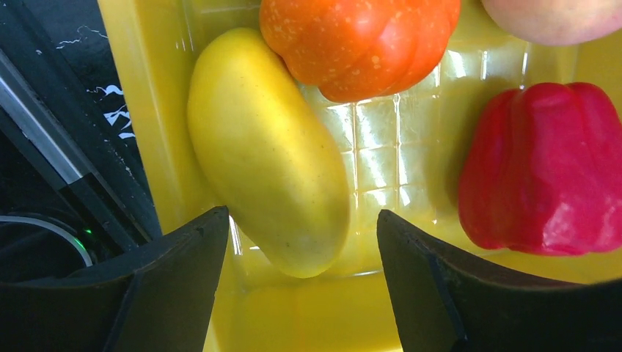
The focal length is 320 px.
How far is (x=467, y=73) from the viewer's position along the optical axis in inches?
7.19

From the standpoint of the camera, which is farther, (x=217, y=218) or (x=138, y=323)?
(x=217, y=218)

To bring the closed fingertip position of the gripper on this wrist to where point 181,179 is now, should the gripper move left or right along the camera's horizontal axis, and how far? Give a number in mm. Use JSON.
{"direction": "left", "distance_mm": 49}

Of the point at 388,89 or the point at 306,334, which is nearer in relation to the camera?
the point at 388,89

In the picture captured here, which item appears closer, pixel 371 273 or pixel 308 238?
pixel 308 238

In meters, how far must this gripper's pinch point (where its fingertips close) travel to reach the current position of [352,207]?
0.062

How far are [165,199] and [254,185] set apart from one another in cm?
3.6

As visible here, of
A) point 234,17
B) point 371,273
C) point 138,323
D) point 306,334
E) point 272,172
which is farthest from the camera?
point 371,273

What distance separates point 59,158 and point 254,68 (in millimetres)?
133

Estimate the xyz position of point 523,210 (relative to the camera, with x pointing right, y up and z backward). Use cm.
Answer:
(11.0, -1.6, -15.8)

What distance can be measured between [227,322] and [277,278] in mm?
45

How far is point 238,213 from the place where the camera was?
5.72 inches

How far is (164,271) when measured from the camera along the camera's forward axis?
0.085 m

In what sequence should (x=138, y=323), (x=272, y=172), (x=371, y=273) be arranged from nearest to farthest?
(x=138, y=323) < (x=272, y=172) < (x=371, y=273)

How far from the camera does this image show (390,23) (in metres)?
0.115

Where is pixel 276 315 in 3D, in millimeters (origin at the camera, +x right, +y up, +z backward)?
(-17, -83, -193)

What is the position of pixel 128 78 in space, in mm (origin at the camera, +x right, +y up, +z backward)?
(-63, 36, -112)

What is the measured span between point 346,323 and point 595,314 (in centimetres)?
15.8

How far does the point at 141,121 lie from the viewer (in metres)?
0.118

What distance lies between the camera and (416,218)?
0.690ft

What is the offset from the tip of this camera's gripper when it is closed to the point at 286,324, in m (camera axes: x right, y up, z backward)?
(-0.009, -0.068, -0.037)

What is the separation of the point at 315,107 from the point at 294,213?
7.2cm

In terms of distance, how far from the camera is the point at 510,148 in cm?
16.7

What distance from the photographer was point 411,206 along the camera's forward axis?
207 millimetres

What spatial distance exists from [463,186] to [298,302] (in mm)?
127

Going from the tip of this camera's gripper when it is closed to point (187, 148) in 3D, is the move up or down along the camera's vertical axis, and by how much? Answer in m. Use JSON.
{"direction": "up", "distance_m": 0.031}

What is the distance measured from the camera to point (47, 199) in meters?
0.182
